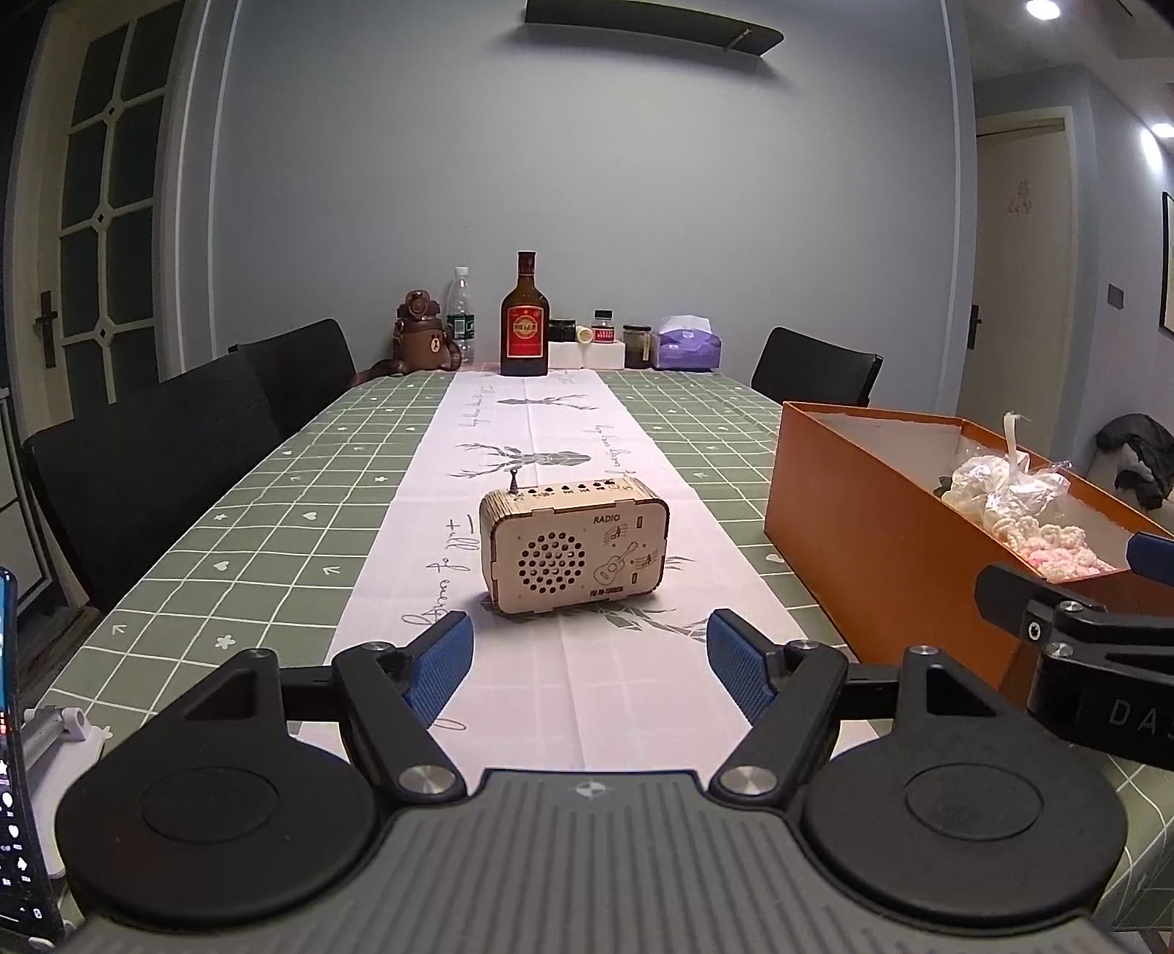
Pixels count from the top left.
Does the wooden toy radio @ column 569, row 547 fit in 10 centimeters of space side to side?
yes
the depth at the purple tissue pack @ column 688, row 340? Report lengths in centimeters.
I'd say 119.7 centimeters.
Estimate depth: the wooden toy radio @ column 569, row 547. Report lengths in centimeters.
It's about 33.1 centimeters away.
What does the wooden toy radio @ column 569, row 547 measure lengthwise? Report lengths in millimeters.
close to 119 millimeters
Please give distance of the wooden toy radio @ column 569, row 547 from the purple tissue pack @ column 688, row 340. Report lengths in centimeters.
About 97.2 centimeters apart.
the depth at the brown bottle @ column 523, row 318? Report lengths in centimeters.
104.3 centimeters.
